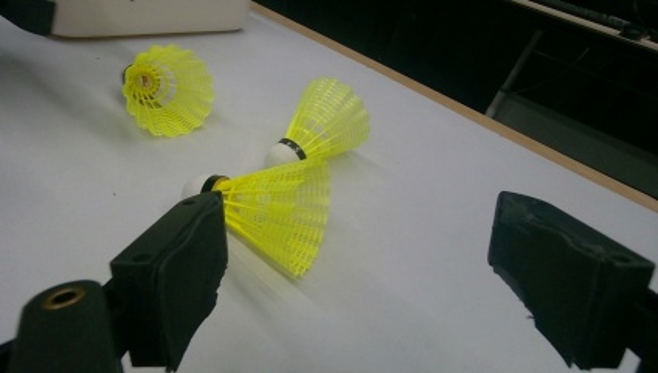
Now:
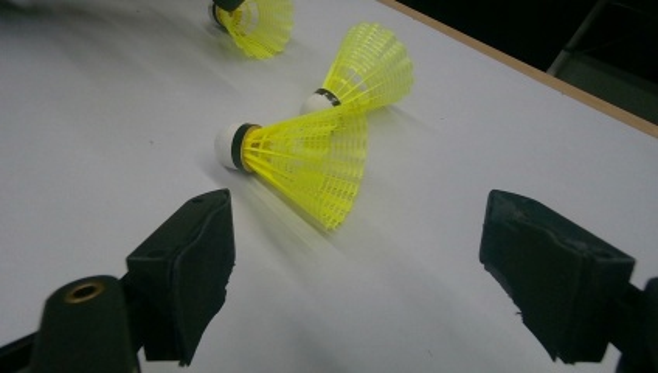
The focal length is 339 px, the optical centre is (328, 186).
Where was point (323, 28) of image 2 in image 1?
[283, 77]
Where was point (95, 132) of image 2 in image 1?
[52, 186]
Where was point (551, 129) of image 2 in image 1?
[493, 169]
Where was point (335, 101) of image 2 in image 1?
[299, 150]
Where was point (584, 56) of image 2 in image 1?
[516, 97]
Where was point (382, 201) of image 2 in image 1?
[347, 244]
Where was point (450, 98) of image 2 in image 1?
[404, 142]
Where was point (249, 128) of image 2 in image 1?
[217, 179]
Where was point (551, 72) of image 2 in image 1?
[490, 113]
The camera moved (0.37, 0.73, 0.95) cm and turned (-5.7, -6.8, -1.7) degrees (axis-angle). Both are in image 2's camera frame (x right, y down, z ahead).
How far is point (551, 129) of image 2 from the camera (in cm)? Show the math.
In image 1: (493, 169)
Lens distortion: small
With the camera's turn undone = (493, 169) rotated by (5.7, 6.8, 1.7) degrees = (549, 138)
Disparity in y = 138 − 129 = 9 px, too small to triangulate
Depth by eye ≈ 29.9 cm
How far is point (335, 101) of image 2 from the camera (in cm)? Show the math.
In image 1: (299, 150)
Lens distortion: small
With the camera's turn undone = (299, 150) rotated by (5.7, 6.8, 1.7) degrees = (341, 115)
Disparity in y = 115 − 101 = 14 px
Pixels from centre = 115 − 186 = -71 px
Depth = (focal length × move down − pixels from centre × move ahead) / disparity = (339 × 0.73 − (-71) × 0.95) / 14 = (247.47 − (-67.45)) / 14 = 314.92 / 14 = 22.5 cm
